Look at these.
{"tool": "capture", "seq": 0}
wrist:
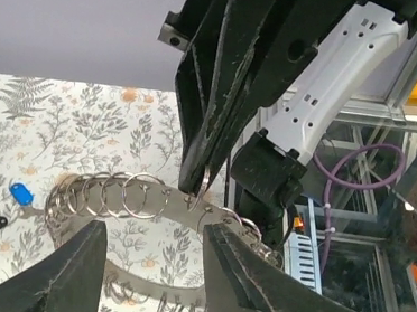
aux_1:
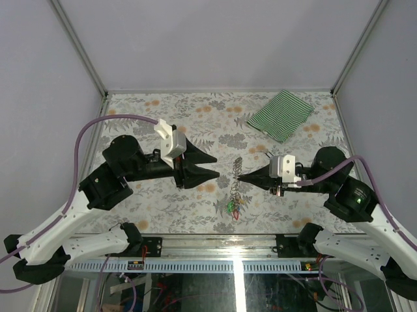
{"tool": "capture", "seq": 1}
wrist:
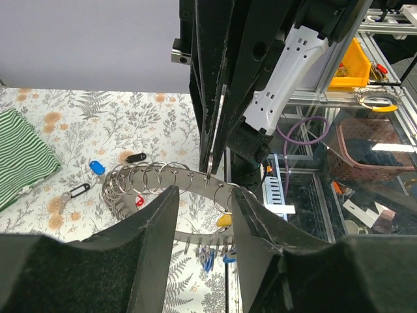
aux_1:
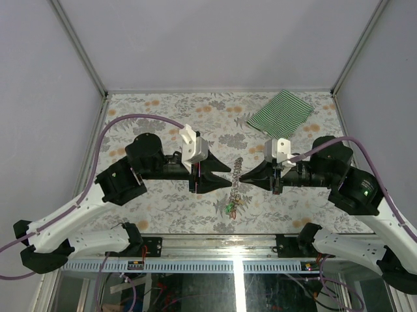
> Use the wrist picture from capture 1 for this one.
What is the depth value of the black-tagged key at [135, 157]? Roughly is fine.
Roughly 24 in.
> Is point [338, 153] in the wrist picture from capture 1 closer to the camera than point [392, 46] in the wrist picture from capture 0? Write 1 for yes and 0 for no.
0
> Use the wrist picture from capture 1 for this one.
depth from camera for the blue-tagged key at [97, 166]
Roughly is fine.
Roughly 23 in.
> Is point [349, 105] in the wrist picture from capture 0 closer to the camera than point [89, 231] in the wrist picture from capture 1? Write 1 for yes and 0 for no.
0
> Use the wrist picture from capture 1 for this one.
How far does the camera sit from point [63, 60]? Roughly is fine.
Roughly 29 in.
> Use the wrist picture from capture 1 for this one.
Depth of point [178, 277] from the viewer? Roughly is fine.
Roughly 18 in.
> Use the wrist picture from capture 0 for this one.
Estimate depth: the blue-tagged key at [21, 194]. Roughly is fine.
Roughly 24 in.
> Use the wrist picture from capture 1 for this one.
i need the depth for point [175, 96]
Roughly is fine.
Roughly 30 in.
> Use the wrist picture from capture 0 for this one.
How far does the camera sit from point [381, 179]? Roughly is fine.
Roughly 29 in.
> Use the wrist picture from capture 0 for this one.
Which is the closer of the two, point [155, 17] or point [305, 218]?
Point [305, 218].
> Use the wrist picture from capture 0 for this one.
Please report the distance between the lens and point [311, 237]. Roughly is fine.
Roughly 25 in.
